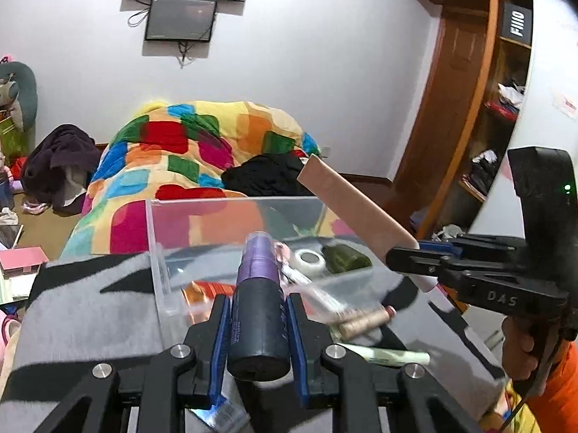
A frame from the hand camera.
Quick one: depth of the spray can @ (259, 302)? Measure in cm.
10.7 cm

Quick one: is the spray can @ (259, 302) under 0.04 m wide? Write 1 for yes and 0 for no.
1

